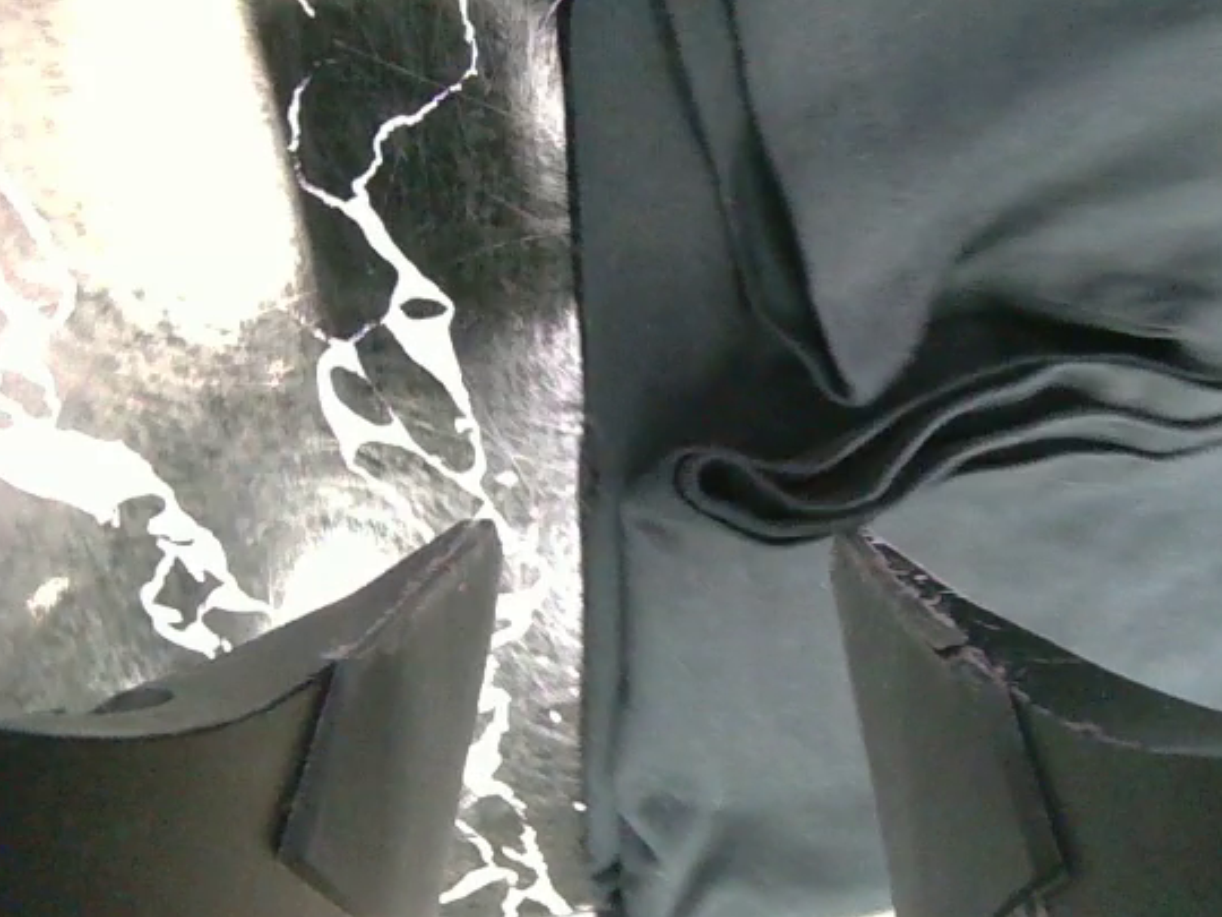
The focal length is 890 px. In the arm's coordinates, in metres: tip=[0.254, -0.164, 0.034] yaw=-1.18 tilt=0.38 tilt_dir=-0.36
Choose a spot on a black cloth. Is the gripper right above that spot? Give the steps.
Black cloth: at (987, 200)
Where the gripper would land: (636, 472)
Offset right in the image ~ 0.062 m
Offset up in the image ~ 0.049 m
Image right, in the arm's axes = (cos(yaw), sin(yaw)) = (cos(-1.18), sin(-1.18)) = (0.381, -0.925)
Image up, in the arm's axes = (-sin(yaw), cos(yaw)) = (0.925, 0.381)
Move = offset right * image right + offset up * image up = 0.062 * (0.381, -0.925) + 0.049 * (0.925, 0.381) = (0.069, -0.039) m
Target = tip + move = (0.254, -0.164) + (0.069, -0.039) = (0.323, -0.203) m
Length of the move = sqrt(0.069**2 + (-0.039)**2) = 0.079 m
Lined up (within 0.02 m)? 0.079 >= 0.02, so no
